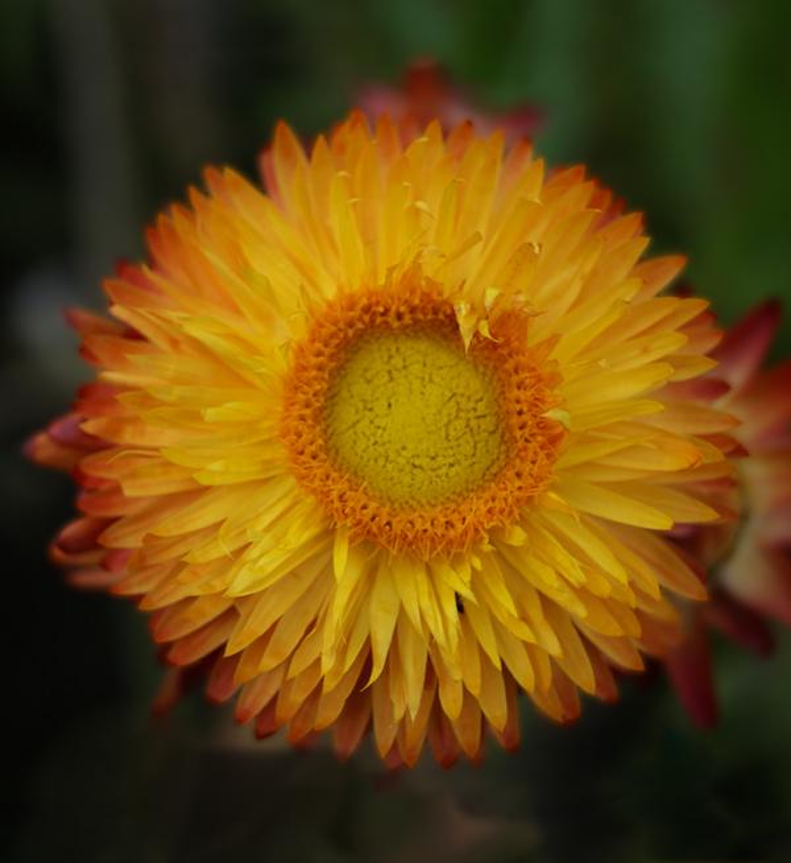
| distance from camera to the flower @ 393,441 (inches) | 6 |
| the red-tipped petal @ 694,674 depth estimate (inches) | 7 |
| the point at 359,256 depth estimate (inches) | 6 |
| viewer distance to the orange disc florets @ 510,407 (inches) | 6 |
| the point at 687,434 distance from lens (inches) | 6 |
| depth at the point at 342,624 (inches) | 6 |
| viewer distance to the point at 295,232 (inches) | 6 |
